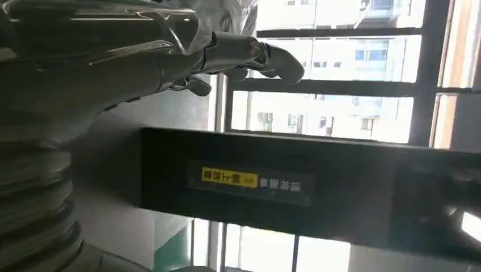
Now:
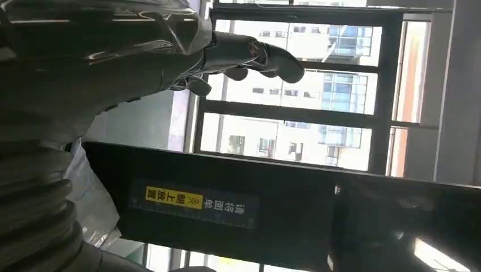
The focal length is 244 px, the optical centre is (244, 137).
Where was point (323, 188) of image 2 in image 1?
[382, 164]
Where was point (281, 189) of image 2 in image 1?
[338, 166]
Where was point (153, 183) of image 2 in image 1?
[209, 164]
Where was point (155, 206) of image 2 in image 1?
[212, 186]
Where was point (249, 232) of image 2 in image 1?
[305, 209]
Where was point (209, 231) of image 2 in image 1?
[265, 208]
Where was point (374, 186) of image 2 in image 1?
[441, 160]
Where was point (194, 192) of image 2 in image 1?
[248, 172]
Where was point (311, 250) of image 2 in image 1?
[370, 226]
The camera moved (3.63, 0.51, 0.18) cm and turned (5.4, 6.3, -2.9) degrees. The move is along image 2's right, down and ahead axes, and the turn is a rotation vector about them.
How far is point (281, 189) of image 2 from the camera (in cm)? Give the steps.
In image 1: (338, 166)
Lens distortion: small
Without the rotation = (338, 166) rotated by (-5.4, -6.3, 2.9) degrees = (307, 192)
Shift in x = 307 - 281 = 26 px
Pixels from centre = 307 - 244 = 63 px
Depth = (focal length · move right - pixels from centre · move ahead) / shift = (244 · 3.63 - 63 · 0.18) / 26 = (885.72 - 11.34) / 26 = 874.38 / 26 = 33.6 cm
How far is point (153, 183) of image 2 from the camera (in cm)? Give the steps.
In image 1: (209, 164)
Lens distortion: small
Without the rotation = (209, 164) rotated by (-5.4, -6.3, 2.9) degrees = (178, 186)
Shift in x = 178 - 153 = 25 px
Pixels from centre = 178 - 244 = -66 px
Depth = (focal length · move right - pixels from centre · move ahead) / shift = (244 · 3.63 - (-66) · 0.18) / 25 = (885.72 - (-11.88)) / 25 = 897.6 / 25 = 35.9 cm
